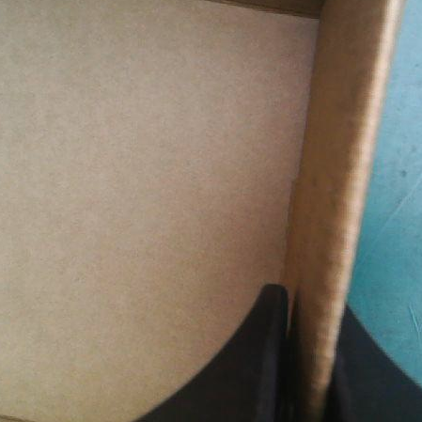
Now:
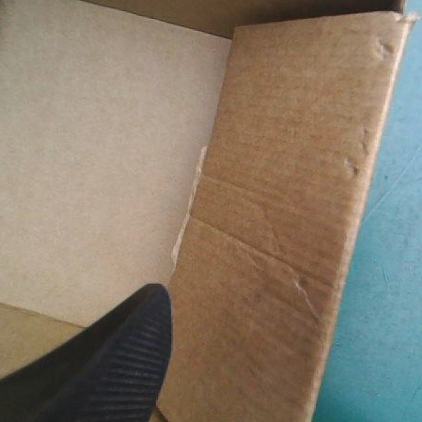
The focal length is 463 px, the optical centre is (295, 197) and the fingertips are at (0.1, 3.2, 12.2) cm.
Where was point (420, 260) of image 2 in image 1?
out of view
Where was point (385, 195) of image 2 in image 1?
[405, 200]
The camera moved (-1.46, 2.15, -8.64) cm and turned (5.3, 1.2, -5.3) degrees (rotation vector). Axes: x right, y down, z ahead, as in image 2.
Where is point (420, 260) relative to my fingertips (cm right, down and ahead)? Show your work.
Same point in image 1: out of view, so can't triangulate
Estimated depth ≈ 25.8 cm
Right of the camera = (x - centre x) * depth / focal length = (420 - 295) * 25.8 / 463 = 7.0 cm
Down from the camera = (y - centre y) * depth / focal length = (260 - 197) * 25.8 / 463 = 3.5 cm
Offset = (right, down, depth) - fingertips = (7.0, 3.5, 25.8) - (0.1, 3.2, 12.2) = (6.9, 0.3, 13.6) cm
Would the fingertips close on that exact spot? no
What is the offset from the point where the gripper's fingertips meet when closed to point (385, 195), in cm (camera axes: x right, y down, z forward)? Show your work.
Same point in image 1: (405, 200)
Lens distortion: small
Corrected for the turn = (405, 200) rotated by (-5.3, -1.2, 5.3) degrees = (393, 253)
Shift in y = 253 - 195 = 58 px
Pixels from centre = 253 - 197 = 56 px
Depth = (focal length * move down - pixels from centre * move ahead) / shift = (463 * 2.15 - 56 * (-8.64)) / 58 = (995.45 - (-483.84)) / 58 = 1479.29 / 58 = 25.5 cm
Right of the camera = (x - centre x) * depth / focal length = (385 - 295) * 25.5 / 463 = 5.0 cm
Down from the camera = (y - centre y) * depth / focal length = (195 - 197) * 25.5 / 463 = -0.1 cm
Offset = (right, down, depth) - fingertips = (5.0, -0.1, 25.5) - (0.1, 3.2, 12.2) = (4.9, -3.3, 13.3) cm
Would the fingertips close on that exact spot? no
